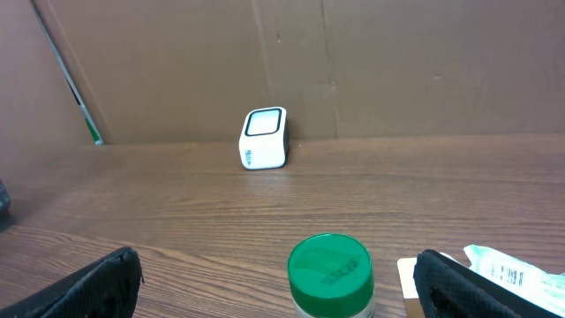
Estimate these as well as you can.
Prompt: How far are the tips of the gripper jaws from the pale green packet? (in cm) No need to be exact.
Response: ~23 cm

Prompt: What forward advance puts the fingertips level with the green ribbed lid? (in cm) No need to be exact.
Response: ~9 cm

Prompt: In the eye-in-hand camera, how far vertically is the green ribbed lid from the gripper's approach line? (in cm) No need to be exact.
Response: down: 9 cm

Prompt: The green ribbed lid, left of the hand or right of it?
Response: right

